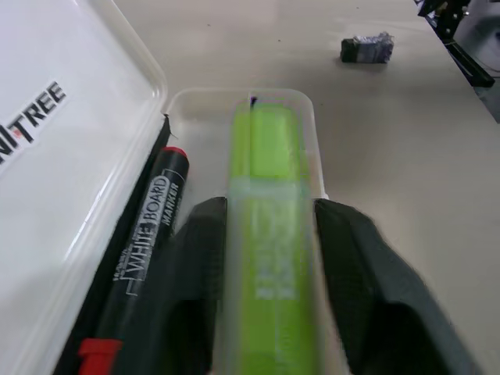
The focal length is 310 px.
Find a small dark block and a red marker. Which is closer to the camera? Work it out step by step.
Small dark block: pixel (366, 48), depth: about 24.9 cm
Red marker: pixel (133, 266), depth: about 10.9 cm
Compare the depths: 10.9 < 24.9
Answer: red marker
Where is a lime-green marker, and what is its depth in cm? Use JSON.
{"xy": [269, 235], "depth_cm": 9.6}
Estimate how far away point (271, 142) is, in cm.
11.8
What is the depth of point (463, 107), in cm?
21.6
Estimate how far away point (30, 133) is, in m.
0.113
